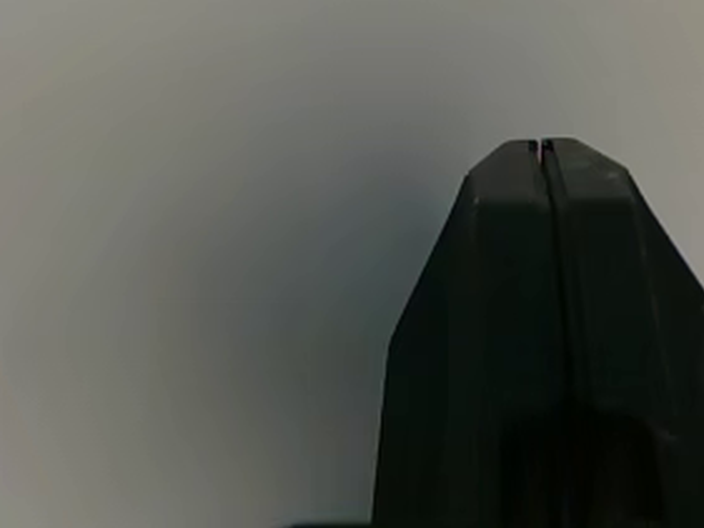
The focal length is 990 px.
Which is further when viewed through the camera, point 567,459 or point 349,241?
point 349,241

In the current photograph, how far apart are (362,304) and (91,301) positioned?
0.167ft

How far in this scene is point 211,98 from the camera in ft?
0.66

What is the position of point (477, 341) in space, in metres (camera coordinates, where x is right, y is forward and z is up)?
(0.011, 0.084, -0.006)

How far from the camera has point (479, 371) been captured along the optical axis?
0.08m

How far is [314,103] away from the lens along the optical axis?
196mm

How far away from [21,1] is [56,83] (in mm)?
21

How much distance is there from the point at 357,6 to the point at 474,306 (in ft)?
0.41

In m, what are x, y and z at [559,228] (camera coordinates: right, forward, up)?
(0.020, 0.094, 0.003)

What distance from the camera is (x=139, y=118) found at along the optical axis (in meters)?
0.20

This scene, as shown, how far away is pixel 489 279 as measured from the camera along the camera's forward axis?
89 millimetres

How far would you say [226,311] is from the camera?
0.627ft

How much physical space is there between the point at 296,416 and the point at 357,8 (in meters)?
0.08

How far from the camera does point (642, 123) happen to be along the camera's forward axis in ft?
0.61

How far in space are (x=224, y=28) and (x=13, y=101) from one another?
44mm

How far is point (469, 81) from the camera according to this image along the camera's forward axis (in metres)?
0.19

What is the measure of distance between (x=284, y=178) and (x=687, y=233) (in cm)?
7.8

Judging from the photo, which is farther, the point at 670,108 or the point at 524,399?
the point at 670,108

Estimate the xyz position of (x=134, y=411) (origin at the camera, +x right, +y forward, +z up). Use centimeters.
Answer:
(-3.9, 19.0, -2.6)

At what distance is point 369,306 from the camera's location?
187 mm
